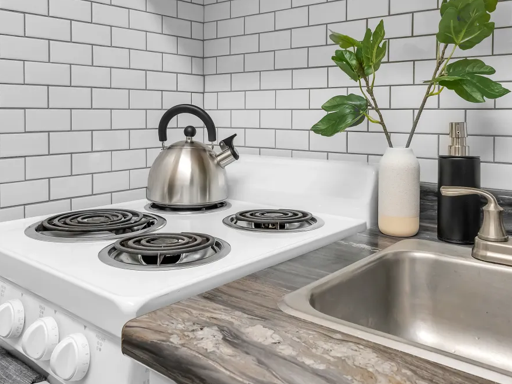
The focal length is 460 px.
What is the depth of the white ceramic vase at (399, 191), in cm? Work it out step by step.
Endpoints: (399, 147), (399, 237)
Actual size ≈ 21.7 cm
Size in the image = 237 − 147 = 90 px
Distance from the camera = focal length × actual size ÷ size in the image = 460 × 21.7 ÷ 90 = 110.9 cm
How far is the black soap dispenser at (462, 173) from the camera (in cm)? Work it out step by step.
Endpoints: (459, 121), (459, 244)
Actual size ≈ 27.9 cm
Size in the image = 244 − 121 = 123 px
Distance from the camera = focal length × actual size ÷ size in the image = 460 × 27.9 ÷ 123 = 104.3 cm
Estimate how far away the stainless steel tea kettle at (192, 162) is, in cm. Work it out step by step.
Endpoints: (192, 104), (192, 208)
Actual size ≈ 30.0 cm
Size in the image = 208 − 104 = 104 px
Distance from the camera = focal length × actual size ÷ size in the image = 460 × 30.0 ÷ 104 = 132.7 cm
